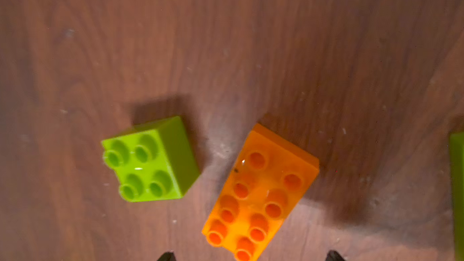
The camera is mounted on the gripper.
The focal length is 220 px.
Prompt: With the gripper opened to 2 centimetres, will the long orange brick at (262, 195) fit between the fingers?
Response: no

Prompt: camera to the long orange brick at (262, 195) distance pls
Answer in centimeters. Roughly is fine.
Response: approx. 10 centimetres

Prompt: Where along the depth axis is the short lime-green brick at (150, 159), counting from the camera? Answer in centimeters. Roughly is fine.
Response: approx. 9 centimetres

